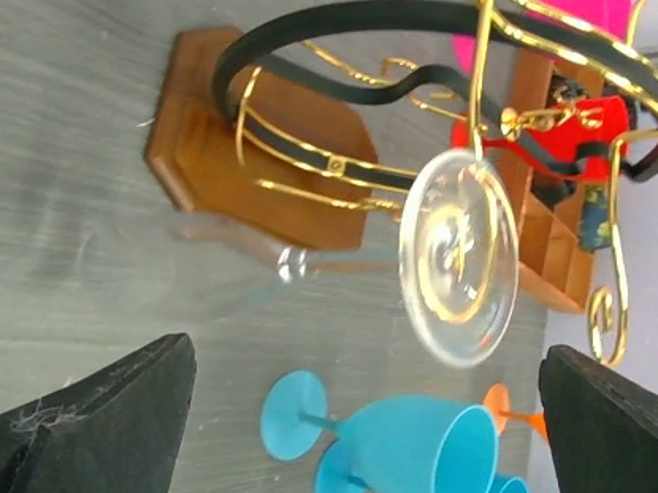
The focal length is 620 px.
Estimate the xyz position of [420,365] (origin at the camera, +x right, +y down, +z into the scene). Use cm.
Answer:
(9.8, 12.6, 65.0)

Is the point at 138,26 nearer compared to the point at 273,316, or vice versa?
the point at 138,26

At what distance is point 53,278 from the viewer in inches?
14.47

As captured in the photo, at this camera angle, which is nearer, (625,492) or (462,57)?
(625,492)

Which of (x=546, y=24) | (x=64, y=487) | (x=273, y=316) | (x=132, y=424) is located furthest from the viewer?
(x=273, y=316)

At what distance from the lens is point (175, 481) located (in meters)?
0.431

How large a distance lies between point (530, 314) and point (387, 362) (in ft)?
1.084

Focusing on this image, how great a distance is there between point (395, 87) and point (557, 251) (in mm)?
587

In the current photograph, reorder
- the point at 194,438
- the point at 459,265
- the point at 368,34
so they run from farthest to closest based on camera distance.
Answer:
the point at 368,34, the point at 194,438, the point at 459,265

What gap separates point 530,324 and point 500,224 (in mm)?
683

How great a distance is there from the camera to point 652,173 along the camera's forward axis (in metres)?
0.365

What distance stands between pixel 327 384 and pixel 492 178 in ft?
1.203

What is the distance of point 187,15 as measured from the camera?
42.8 cm

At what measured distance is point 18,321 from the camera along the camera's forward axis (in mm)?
353

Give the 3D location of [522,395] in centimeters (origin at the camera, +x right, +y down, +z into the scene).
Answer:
(27.1, 20.9, 84.2)

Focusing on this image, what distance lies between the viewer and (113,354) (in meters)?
0.395

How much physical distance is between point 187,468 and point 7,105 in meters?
0.259

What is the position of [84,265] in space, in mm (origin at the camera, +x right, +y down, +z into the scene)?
(-145, 12, 381)

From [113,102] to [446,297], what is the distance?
27.9cm

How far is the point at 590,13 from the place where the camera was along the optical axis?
569 mm

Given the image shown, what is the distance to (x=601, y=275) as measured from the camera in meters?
0.898

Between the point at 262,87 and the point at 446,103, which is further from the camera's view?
the point at 446,103

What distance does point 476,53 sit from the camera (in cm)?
22.4
